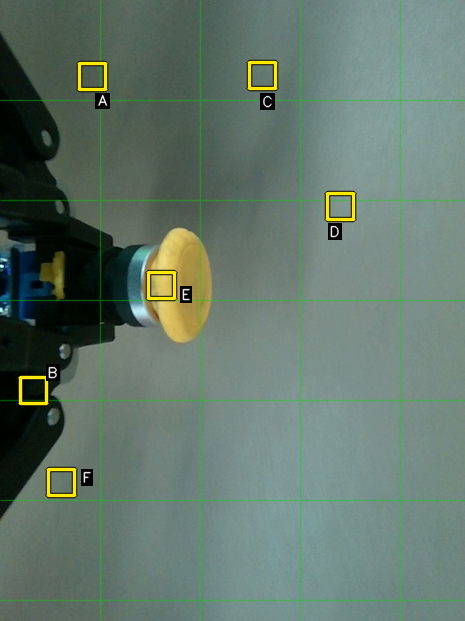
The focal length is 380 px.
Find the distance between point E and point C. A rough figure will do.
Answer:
10 inches
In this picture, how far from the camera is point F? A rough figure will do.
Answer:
12 inches
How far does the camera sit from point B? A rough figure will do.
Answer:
4 inches
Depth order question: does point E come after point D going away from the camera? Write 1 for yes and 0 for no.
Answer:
0
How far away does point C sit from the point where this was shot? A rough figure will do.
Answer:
11 inches
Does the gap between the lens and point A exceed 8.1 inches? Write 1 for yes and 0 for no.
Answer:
1
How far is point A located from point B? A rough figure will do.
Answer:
12 inches
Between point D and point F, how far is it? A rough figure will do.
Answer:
12 inches
